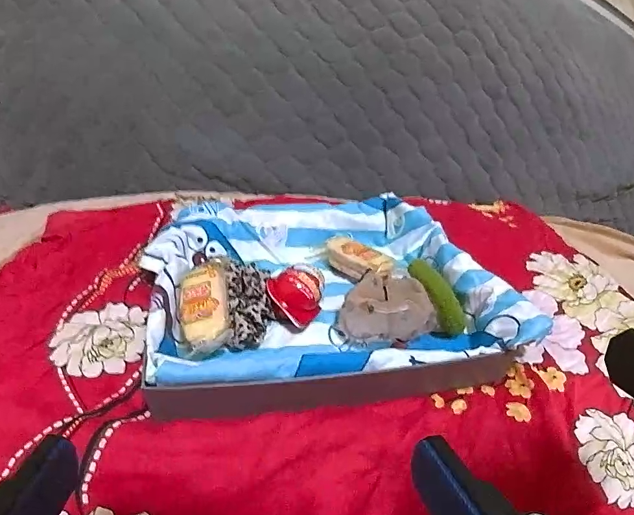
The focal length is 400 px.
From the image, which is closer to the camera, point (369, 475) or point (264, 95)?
point (369, 475)

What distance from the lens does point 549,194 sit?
2.619 ft

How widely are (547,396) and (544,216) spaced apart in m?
0.648

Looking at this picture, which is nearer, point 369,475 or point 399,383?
point 369,475

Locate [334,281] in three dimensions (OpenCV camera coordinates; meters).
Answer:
(0.018, 0.025, 0.424)

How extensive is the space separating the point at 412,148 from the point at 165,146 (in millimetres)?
434

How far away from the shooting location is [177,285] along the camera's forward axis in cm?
33.4

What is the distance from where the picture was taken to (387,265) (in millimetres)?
405

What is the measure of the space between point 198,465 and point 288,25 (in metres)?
0.650

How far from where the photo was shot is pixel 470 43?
25.99 inches

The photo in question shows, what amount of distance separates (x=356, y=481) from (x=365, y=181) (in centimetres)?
56.8

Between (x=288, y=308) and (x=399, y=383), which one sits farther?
(x=288, y=308)

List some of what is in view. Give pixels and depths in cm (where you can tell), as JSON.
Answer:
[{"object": "leopard-print scrunchie", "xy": [246, 303], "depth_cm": 34.6}, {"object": "beige pouch", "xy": [387, 306], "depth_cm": 33.7}, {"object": "grey tray", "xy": [319, 387], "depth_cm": 26.7}, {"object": "red packet", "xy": [297, 293], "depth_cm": 33.9}, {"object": "blue-and-white striped cloth", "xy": [306, 355], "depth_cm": 26.8}, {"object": "green ring", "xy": [437, 287]}]

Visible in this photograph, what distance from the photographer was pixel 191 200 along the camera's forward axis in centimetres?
56.9

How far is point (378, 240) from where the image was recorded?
0.485 m

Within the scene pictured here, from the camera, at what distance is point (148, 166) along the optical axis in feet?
2.057

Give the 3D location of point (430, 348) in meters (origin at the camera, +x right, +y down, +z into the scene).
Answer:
(0.102, 0.077, 0.338)

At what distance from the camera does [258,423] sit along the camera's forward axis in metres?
0.260
